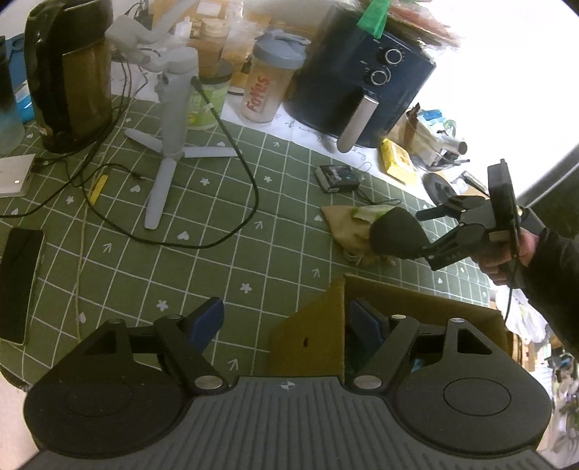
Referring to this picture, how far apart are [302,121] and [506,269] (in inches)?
19.55

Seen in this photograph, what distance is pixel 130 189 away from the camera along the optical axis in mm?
341

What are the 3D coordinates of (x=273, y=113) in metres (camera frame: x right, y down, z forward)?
(-0.027, -0.252, 0.488)

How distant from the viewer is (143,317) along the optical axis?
0.271m

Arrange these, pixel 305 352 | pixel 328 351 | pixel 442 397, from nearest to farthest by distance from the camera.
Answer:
pixel 442 397, pixel 328 351, pixel 305 352

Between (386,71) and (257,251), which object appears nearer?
(257,251)

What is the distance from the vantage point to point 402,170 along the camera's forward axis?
56.6 cm

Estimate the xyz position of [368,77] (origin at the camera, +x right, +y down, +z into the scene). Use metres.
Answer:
(0.156, -0.310, 0.425)

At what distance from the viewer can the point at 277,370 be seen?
0.857ft

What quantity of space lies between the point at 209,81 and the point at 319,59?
0.230 meters

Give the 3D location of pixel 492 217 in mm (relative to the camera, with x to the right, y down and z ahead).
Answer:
(276, -31, 281)

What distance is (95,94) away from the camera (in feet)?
0.994

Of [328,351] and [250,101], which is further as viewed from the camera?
[250,101]

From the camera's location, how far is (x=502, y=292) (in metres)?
0.604

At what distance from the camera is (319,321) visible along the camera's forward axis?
0.206m

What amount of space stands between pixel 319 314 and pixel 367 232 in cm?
26.7

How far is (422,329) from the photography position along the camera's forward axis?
0.090 meters

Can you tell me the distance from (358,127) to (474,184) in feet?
2.828

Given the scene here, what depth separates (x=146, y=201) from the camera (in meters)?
0.342

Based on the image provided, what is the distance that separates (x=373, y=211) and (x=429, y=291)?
0.630 ft

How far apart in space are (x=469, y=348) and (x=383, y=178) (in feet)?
1.826

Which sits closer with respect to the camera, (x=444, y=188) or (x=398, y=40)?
(x=398, y=40)

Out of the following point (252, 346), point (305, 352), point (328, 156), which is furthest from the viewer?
point (328, 156)
